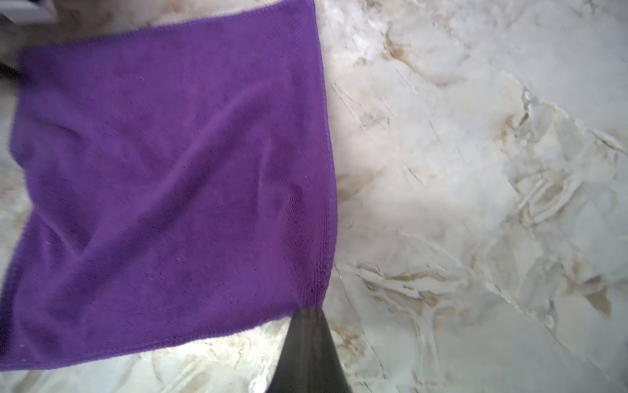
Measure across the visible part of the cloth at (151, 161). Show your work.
True size: about 26.7 cm
Edge pixels: (128, 33), (185, 341)
Size in pixels = sqrt((185 - 128)^2 + (341 - 33)^2) = 313 px
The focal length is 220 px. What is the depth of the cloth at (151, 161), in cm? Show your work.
Distance = focal length * true size / size in pixels = 220 * 26.7 / 313 = 18.8 cm
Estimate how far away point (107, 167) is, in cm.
17.8
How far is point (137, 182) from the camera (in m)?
0.175
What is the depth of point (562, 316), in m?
0.176
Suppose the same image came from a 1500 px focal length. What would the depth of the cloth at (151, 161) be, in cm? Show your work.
Distance = focal length * true size / size in pixels = 1500 * 26.7 / 313 = 128.0 cm
